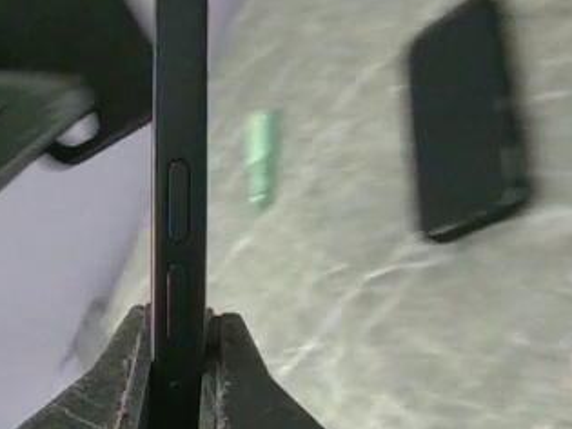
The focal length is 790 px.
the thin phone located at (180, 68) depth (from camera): 11cm
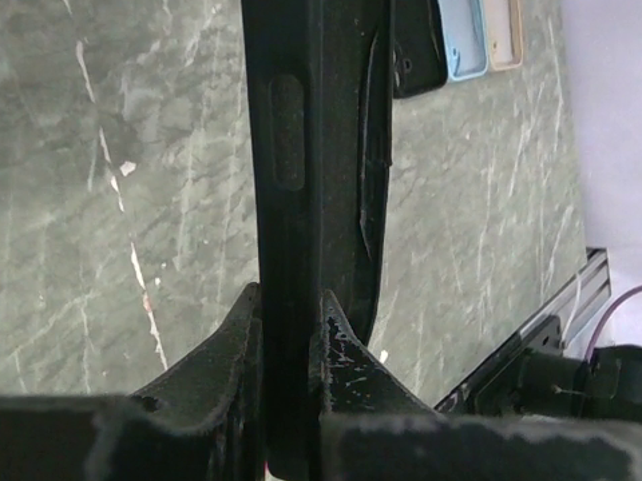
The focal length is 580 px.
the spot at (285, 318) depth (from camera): 11cm
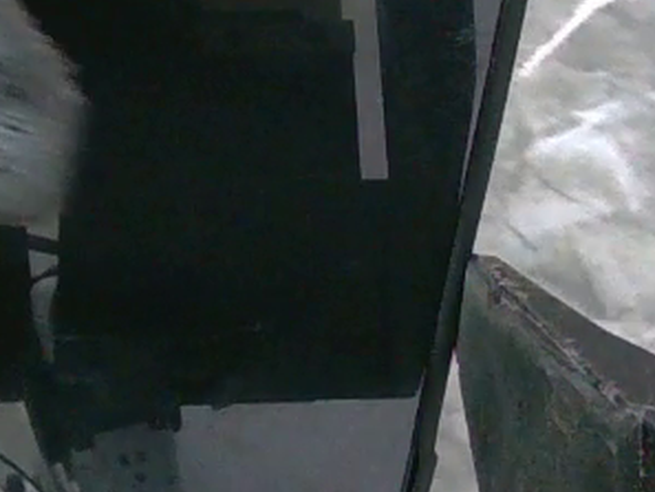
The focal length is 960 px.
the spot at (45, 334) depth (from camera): 14cm
